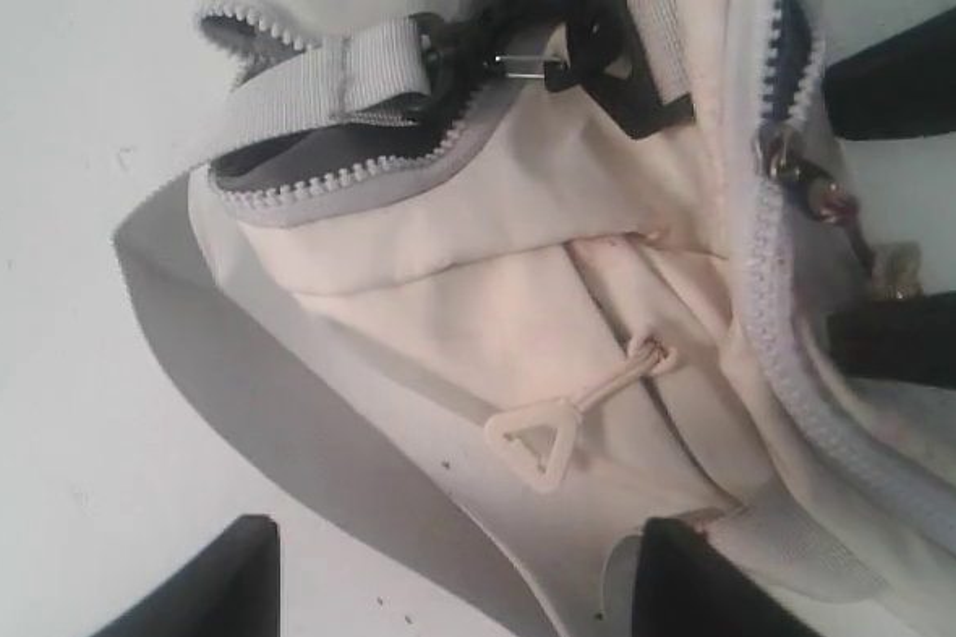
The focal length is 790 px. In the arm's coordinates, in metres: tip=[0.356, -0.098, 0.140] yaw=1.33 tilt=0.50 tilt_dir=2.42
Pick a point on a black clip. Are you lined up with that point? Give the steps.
Black clip: at (587, 65)
Where the gripper would land: (351, 488)
Error right in the picture ~ 0.046 m
Error up in the picture ~ 0.107 m
Picture right, in the arm's axes = (cos(yaw), sin(yaw)) = (cos(1.33), sin(1.33)) = (0.238, 0.971)
Picture up, in the arm's axes = (-sin(yaw), cos(yaw)) = (-0.971, 0.238)
Move = error right * picture right + error up * picture up = 0.046 * (0.238, 0.971) + 0.107 * (-0.971, 0.238) = (-0.093, 0.070) m
Target = tip + move = (0.356, -0.098) + (-0.093, 0.070) = (0.263, -0.028) m
Length of the move = sqrt((-0.093)**2 + 0.070**2) = 0.116 m
Lined up (within 0.02 m)? 0.116 >= 0.02, so no
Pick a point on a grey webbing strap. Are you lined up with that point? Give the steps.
Grey webbing strap: at (295, 422)
Where the gripper would land: (351, 488)
Error right in the picture ~ -0.018 m
Error up in the picture ~ 0.021 m
Picture right, in the arm's axes = (cos(yaw), sin(yaw)) = (cos(1.33), sin(1.33)) = (0.238, 0.971)
Picture up, in the arm's axes = (-sin(yaw), cos(yaw)) = (-0.971, 0.238)
Move = error right * picture right + error up * picture up = -0.018 * (0.238, 0.971) + 0.021 * (-0.971, 0.238) = (-0.025, -0.012) m
Target = tip + move = (0.356, -0.098) + (-0.025, -0.012) = (0.331, -0.110) m
Length of the move = sqrt((-0.025)**2 + (-0.012)**2) = 0.028 m
Lined up (within 0.02 m)? 0.028 >= 0.02, so no
